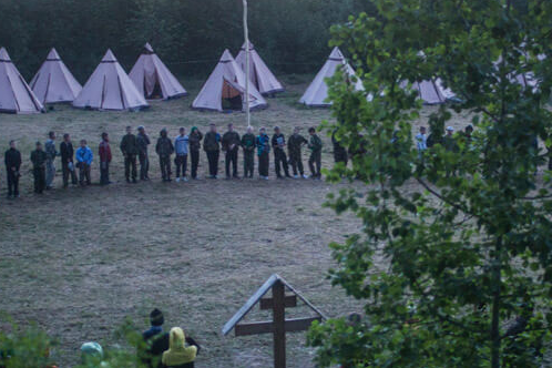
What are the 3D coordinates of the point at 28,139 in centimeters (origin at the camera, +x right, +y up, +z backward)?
(-697, 124, -2695)

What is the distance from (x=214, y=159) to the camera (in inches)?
885

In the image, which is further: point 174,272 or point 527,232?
point 174,272

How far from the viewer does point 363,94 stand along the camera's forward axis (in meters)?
5.52

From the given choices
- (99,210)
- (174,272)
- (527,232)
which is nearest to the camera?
(527,232)

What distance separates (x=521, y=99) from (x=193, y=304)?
343 inches

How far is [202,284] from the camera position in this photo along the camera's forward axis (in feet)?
46.9

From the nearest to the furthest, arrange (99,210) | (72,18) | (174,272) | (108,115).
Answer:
(174,272)
(99,210)
(108,115)
(72,18)

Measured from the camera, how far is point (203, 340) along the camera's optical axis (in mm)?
12016

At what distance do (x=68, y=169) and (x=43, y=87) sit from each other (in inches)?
529

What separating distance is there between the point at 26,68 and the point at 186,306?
104ft

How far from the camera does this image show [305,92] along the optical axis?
119ft

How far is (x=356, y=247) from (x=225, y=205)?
14.6m

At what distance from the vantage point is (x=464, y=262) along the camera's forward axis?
5.23 m

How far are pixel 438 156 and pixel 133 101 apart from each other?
28.1 m

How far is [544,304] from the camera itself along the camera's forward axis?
5591mm

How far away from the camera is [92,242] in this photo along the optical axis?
55.8ft

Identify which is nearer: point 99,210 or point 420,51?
point 420,51

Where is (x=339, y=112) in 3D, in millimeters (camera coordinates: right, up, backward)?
(377, 418, -5508)

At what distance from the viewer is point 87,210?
19.6 meters

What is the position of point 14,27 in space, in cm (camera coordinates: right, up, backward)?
(-1142, 684, -4237)

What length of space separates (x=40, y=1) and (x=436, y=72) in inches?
1592

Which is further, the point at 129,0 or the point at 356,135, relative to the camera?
the point at 129,0
